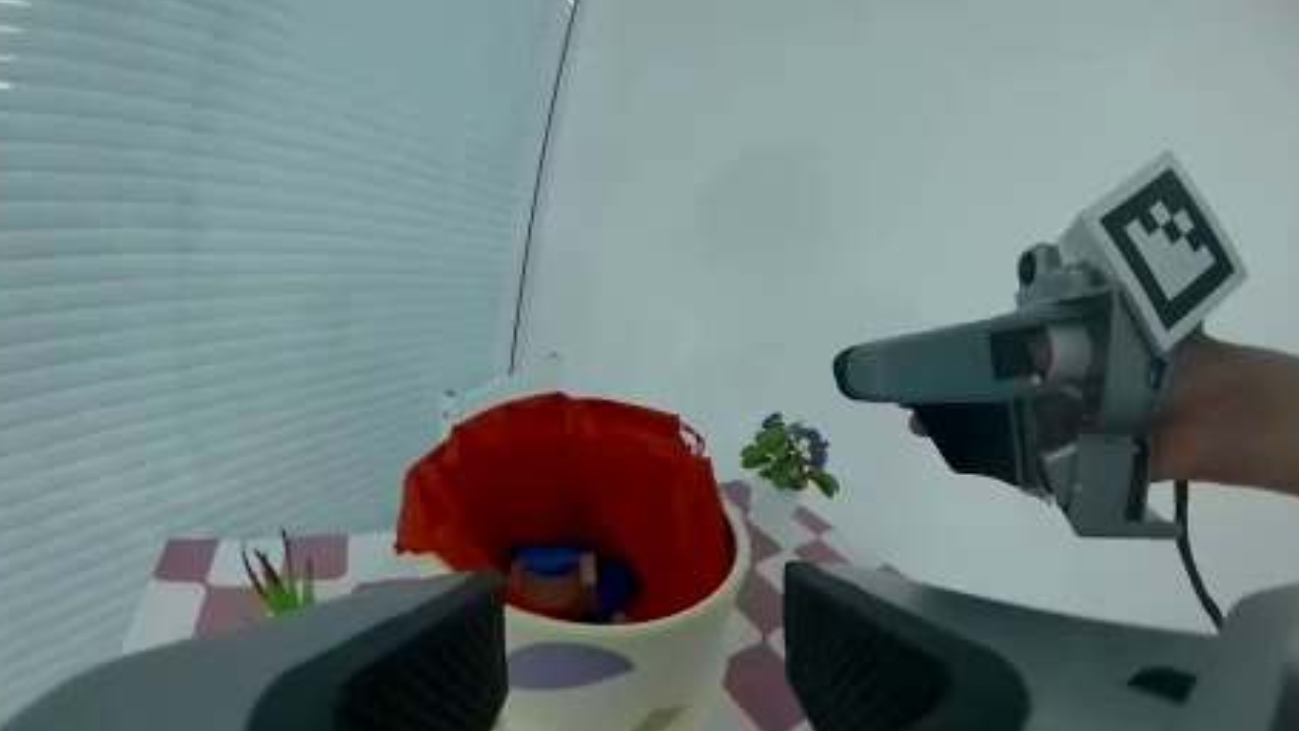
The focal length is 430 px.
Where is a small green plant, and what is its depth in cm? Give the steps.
Location: (783, 455)
Edges: (755, 438), (835, 477)
Apparent size = √((835 − 755)² + (477 − 438)²) = 89 px
Physical size ≈ 12.1 cm
Distance = focal length × physical size ÷ apparent size = 430 × 12.1 ÷ 89 = 58.5 cm
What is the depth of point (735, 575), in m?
0.194
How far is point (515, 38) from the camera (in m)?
0.581
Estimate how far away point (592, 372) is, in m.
1.072
